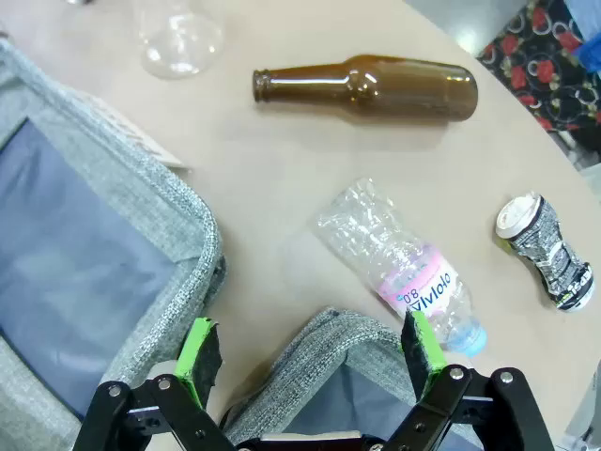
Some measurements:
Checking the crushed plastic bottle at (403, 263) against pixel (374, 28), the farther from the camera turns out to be pixel (374, 28).
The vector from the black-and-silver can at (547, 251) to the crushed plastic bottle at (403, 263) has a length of 15.6 centimeters.
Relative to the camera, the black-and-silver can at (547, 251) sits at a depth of 25.5 centimeters.
